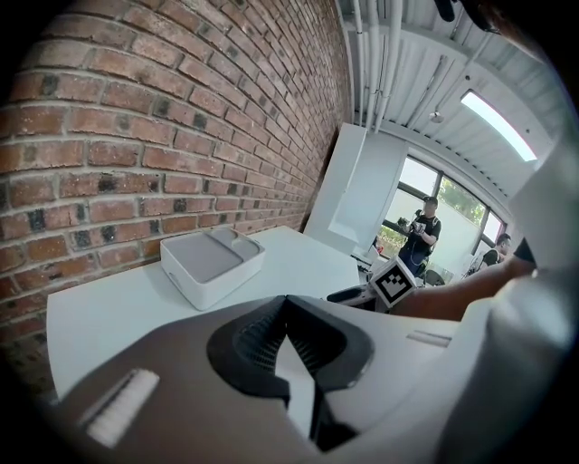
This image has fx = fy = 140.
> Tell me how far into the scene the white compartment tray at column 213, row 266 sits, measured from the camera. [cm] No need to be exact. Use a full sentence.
The estimated depth of the white compartment tray at column 213, row 266 from the camera is 29 cm.
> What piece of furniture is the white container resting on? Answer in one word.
Table
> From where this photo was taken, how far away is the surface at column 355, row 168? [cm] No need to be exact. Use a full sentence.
The surface at column 355, row 168 lies at roughly 230 cm from the camera.
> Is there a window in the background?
Yes, there are windows in the background on the right.
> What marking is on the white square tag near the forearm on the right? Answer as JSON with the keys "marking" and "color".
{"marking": "blocky square fiducial pattern", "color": "black and white"}
